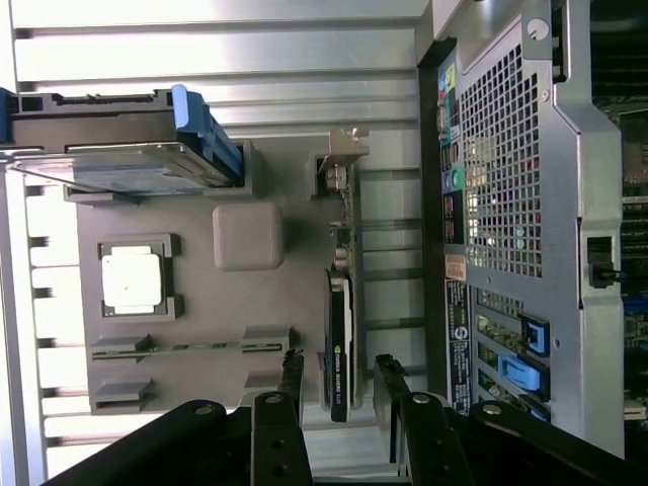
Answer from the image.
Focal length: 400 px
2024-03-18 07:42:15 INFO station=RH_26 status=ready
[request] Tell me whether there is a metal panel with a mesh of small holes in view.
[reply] Yes, on the right.
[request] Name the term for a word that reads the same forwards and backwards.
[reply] A palindrome
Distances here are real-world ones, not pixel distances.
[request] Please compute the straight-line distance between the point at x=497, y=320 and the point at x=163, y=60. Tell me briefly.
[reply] Around 306mm.
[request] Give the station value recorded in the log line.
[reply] RH_26
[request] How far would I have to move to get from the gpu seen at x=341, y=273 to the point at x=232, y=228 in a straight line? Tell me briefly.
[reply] Roughly 94mm in a straight line.
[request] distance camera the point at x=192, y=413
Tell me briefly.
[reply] The depth is 97mm.
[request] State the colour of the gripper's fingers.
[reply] The gripper's fingers are black.
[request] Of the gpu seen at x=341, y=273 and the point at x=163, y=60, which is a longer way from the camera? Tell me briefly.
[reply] Looks like the point at x=163, y=60.
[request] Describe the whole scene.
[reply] A black two-fingered gripper reaches in from the bottom over a grey fixture holding computer parts, including a graphics card standing on edge, a square chip and a drive in a holder with blue ends. The fixture sits on a ridged, light metallic surface. On the right is an open metal computer chassis with a perforated panel and blue latches.
